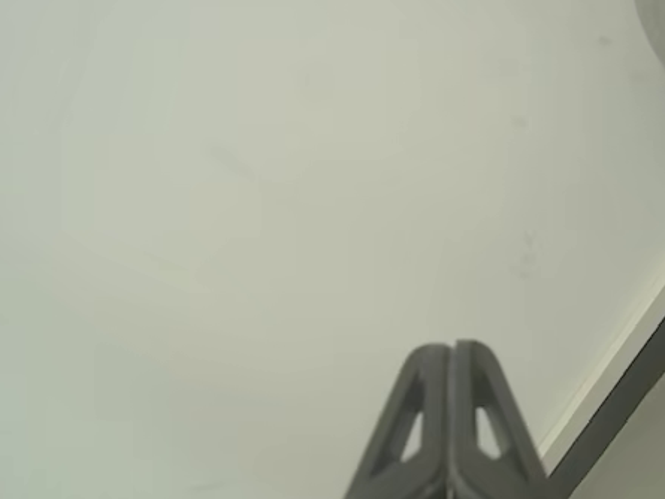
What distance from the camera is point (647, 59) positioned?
0.617 metres

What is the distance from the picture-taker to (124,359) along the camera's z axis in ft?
2.321

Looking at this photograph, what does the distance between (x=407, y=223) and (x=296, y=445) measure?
0.849 ft

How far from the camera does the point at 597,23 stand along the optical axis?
608 millimetres

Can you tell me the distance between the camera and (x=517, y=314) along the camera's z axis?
27.46 inches

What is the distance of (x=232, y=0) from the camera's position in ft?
1.989

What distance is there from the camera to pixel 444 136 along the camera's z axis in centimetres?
64.0

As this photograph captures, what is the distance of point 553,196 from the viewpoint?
65.8cm

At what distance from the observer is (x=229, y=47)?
2.025 feet

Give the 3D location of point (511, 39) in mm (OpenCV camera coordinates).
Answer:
(149, -175, 614)

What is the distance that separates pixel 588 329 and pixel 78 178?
0.479 meters

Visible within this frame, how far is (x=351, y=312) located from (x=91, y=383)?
247mm

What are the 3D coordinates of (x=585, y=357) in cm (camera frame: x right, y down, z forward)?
(25.8, 10.8, 71.5)

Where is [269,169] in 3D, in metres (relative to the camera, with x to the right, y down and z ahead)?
(-0.050, -0.067, 0.650)

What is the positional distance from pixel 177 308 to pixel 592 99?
0.413 m

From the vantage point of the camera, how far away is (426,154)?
0.646 metres

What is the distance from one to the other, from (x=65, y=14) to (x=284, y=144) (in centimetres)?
18.1
